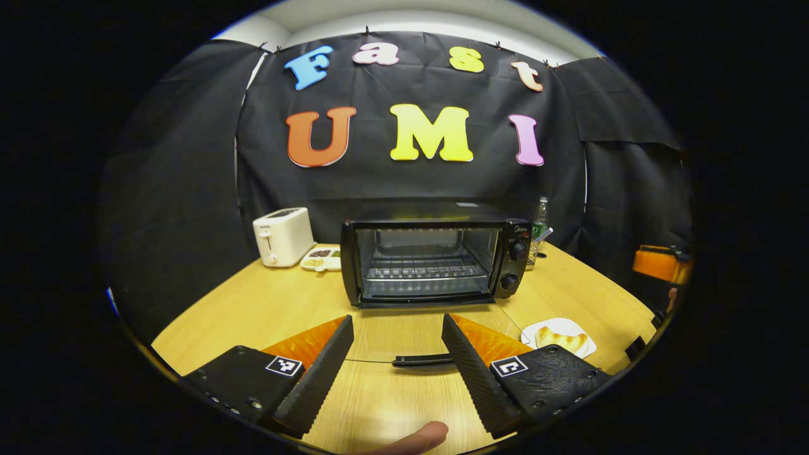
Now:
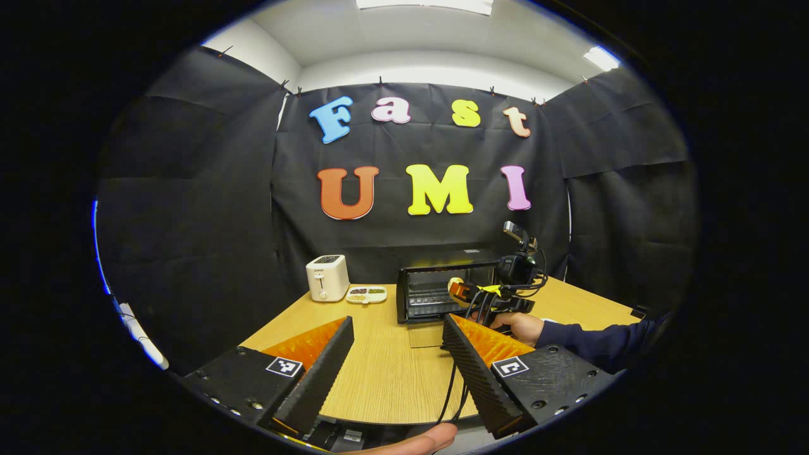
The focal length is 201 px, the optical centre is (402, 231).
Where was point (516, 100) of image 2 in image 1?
[526, 57]
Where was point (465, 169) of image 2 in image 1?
[464, 113]
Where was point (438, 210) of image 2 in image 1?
[429, 155]
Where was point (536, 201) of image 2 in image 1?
[550, 160]
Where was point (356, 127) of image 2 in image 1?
[334, 71]
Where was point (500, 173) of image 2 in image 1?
[508, 121]
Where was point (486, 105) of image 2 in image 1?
[491, 56]
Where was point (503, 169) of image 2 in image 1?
[511, 117]
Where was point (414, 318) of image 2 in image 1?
[372, 299]
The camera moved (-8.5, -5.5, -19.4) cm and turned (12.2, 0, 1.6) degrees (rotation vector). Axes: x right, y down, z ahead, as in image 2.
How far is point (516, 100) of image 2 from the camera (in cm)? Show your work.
Same point in image 1: (526, 57)
Lens distortion: too large to triangulate
Estimated depth: about 102.5 cm
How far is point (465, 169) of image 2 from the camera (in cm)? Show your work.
Same point in image 1: (464, 113)
Lens distortion: too large to triangulate
Estimated depth: about 104.1 cm
